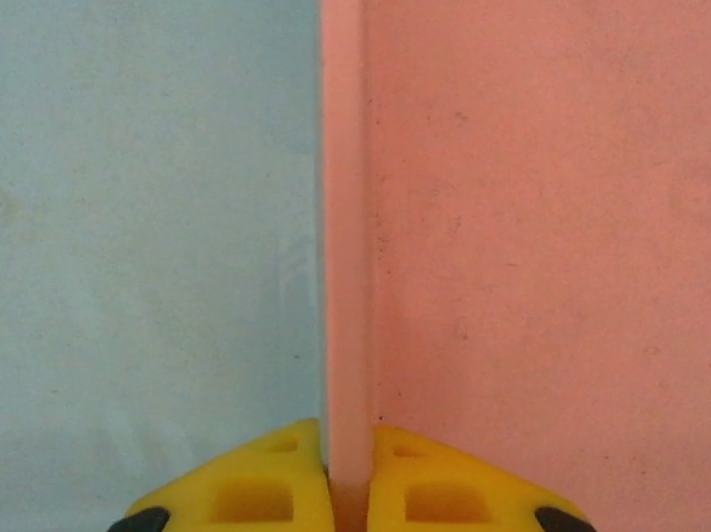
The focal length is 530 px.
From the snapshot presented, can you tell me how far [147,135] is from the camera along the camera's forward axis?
0.146 m

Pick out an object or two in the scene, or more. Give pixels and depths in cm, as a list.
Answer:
- thin pink wall (348, 199): 7.5 cm

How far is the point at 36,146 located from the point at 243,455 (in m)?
0.118

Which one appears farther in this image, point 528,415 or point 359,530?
point 528,415

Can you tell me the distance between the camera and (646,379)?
0.137 metres

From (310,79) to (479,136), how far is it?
0.050 meters

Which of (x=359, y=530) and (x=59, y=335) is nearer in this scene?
(x=359, y=530)

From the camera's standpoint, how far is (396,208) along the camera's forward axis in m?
0.135

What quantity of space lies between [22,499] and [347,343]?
13.3 cm

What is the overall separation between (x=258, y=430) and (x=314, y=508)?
9.0 centimetres

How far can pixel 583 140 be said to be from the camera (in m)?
0.136

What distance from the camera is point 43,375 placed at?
0.148 meters

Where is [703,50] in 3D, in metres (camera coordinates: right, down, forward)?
(0.091, -0.056, 0.137)

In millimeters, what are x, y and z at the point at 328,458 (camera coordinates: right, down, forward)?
(-4, 27, 74)

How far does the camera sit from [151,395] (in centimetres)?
14.9

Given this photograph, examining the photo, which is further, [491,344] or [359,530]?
[491,344]

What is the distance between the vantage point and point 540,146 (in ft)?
0.446

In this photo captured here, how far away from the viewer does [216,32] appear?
14.5 centimetres
